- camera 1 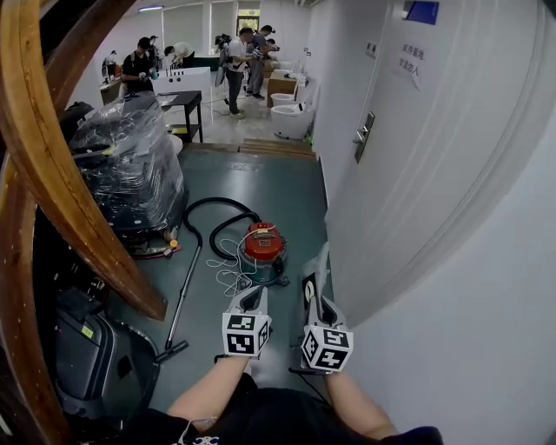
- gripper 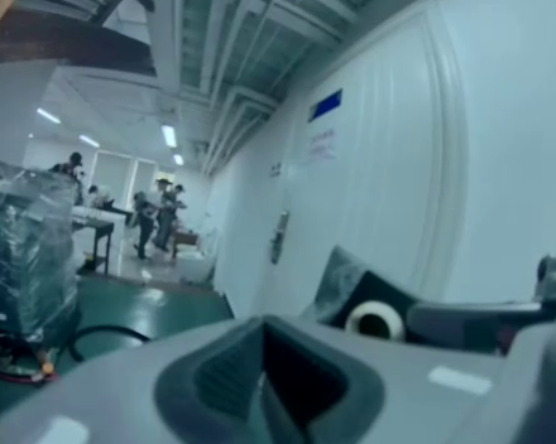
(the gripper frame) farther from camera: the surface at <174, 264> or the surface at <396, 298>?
the surface at <174, 264>

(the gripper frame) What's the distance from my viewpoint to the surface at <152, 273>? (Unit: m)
approx. 2.66 m

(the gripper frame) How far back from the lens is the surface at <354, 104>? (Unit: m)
approx. 0.78 m

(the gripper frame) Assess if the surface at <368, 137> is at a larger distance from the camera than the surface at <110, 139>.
nope

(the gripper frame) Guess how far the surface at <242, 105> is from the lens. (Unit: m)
approx. 1.81 m

